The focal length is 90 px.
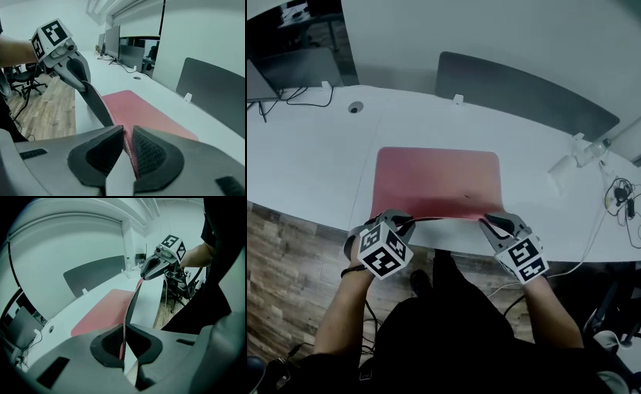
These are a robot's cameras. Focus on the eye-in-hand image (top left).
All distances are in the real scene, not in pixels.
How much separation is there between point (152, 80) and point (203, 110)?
1.456ft

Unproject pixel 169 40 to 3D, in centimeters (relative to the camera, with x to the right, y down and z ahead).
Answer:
(48.3, -58.2, 70.5)

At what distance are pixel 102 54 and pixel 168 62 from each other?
1137mm

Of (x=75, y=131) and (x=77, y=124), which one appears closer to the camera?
(x=77, y=124)

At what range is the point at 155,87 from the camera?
0.602 meters

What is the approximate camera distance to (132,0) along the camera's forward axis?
2.956 ft

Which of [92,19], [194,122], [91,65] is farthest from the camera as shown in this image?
[92,19]

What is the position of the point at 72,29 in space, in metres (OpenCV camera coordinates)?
(-1.682, -2.118, 2.102)

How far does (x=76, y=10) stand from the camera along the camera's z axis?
180.8 cm

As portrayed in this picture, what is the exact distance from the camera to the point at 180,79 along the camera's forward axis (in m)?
0.476

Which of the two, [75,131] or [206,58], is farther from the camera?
[75,131]

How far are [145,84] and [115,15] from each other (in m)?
2.220

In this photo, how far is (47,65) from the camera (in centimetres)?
16.2

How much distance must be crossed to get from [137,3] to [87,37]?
85.98 inches

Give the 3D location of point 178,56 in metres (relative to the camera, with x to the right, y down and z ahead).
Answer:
(0.531, -0.378, 0.672)

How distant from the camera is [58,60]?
7.11 inches

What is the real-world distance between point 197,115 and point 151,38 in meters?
1.085

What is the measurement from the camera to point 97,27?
2.385 m

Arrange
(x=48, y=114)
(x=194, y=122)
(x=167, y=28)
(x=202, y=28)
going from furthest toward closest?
(x=48, y=114)
(x=167, y=28)
(x=202, y=28)
(x=194, y=122)

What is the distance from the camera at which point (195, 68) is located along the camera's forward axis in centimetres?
36.9

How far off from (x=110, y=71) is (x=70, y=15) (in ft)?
9.570

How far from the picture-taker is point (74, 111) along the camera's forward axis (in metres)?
1.408

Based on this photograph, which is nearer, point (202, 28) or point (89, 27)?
point (202, 28)
